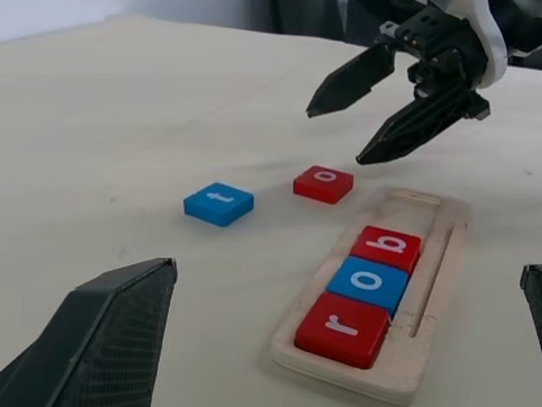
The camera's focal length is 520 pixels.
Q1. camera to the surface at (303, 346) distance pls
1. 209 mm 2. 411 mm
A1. 1. 209 mm

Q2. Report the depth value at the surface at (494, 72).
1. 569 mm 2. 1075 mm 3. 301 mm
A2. 3. 301 mm

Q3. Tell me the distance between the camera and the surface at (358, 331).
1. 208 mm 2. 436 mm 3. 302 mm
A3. 1. 208 mm

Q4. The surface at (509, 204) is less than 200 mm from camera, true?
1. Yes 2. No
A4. 2. No

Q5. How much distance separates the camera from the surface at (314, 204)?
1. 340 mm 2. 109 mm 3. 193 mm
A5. 1. 340 mm

